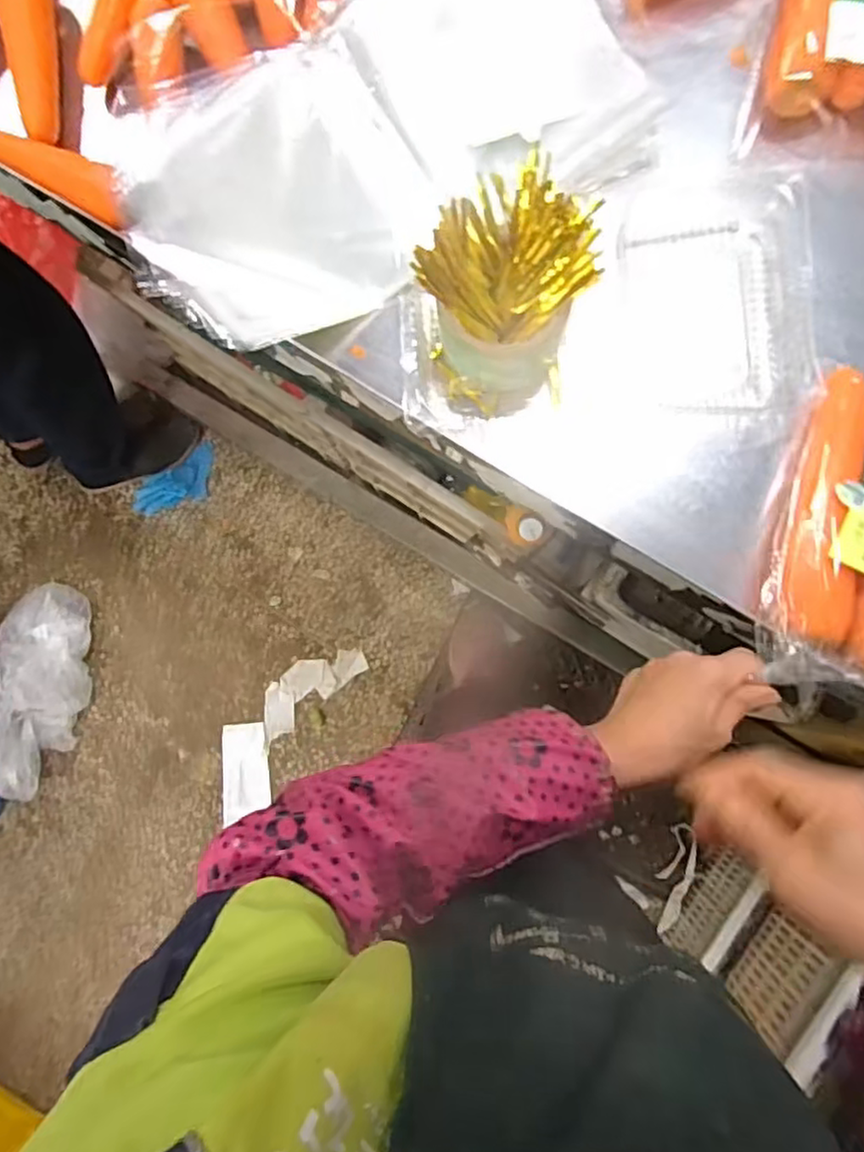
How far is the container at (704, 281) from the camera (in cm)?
52.7
